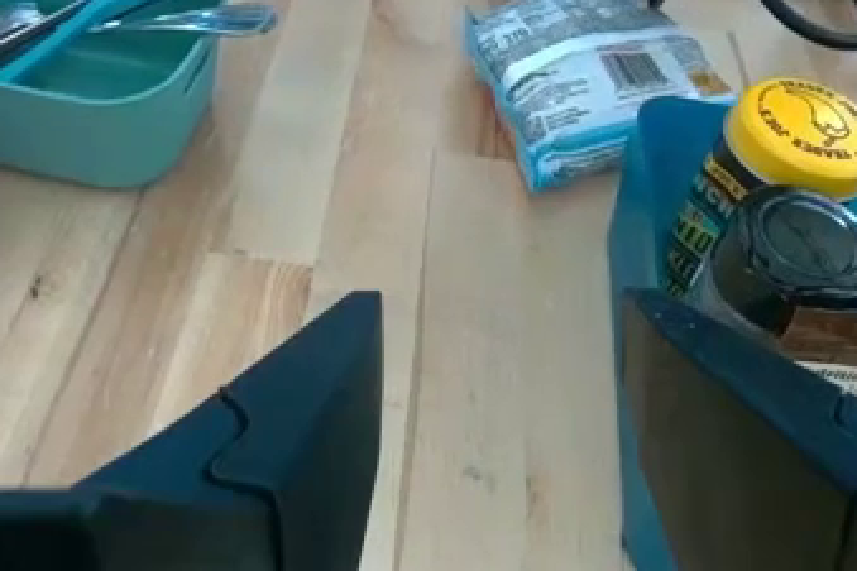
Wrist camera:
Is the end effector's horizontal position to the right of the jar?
No
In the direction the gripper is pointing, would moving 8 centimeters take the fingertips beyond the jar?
No
